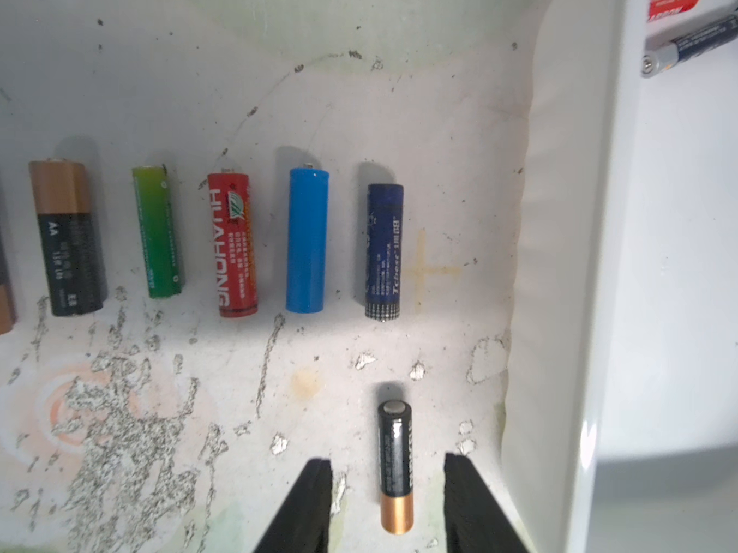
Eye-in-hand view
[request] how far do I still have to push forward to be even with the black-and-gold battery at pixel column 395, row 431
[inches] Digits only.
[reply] 1.4
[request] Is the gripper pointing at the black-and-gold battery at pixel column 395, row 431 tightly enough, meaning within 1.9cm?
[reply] No.
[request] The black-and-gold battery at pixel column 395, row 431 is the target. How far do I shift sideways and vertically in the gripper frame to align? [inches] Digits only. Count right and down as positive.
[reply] (0.1, 1.4)
